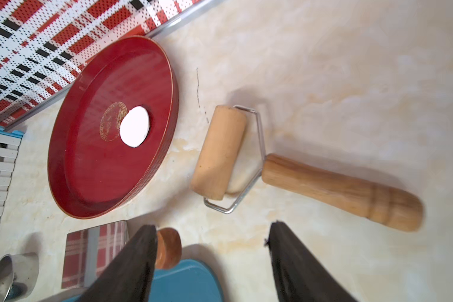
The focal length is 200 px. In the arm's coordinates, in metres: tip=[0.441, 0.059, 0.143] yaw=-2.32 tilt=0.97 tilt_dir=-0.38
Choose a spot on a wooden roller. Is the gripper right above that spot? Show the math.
Wooden roller: pixel (385, 204)
Going straight down, the gripper lands at: (269, 229)
Error right in the image ≈ 0.091 m
Error up in the image ≈ 0.019 m
Image right, in the arm's axes = (cos(yaw), sin(yaw)) = (cos(-2.32), sin(-2.32)) = (-0.681, -0.732)
Image up, in the arm's axes = (-sin(yaw), cos(yaw)) = (0.732, -0.681)
Move = error right × image right + error up × image up = 0.091 × (-0.681, -0.732) + 0.019 × (0.732, -0.681) = (-0.048, -0.080) m
Goal = tip + move = (0.441, 0.059) + (-0.048, -0.080) = (0.393, -0.021) m
Distance to move = √((-0.048)² + (-0.080)²) = 0.093 m
Lined up (within 0.02 m)? 0.093 ≥ 0.02, so no
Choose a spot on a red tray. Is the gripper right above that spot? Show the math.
Red tray: pixel (100, 171)
Going straight down, the gripper lands at: (269, 229)
Error right in the image ≈ -0.276 m
Error up in the image ≈ 0.077 m
Image right, in the arm's axes = (cos(yaw), sin(yaw)) = (cos(-2.32), sin(-2.32)) = (-0.681, -0.732)
Image up, in the arm's axes = (-sin(yaw), cos(yaw)) = (0.732, -0.681)
Move = error right × image right + error up × image up = -0.276 × (-0.681, -0.732) + 0.077 × (0.732, -0.681) = (0.244, 0.150) m
Goal = tip + move = (0.441, 0.059) + (0.244, 0.150) = (0.685, 0.209) m
Distance to move = √(0.244² + 0.150²) = 0.286 m
Lined up (within 0.02 m)? 0.286 ≥ 0.02, so no
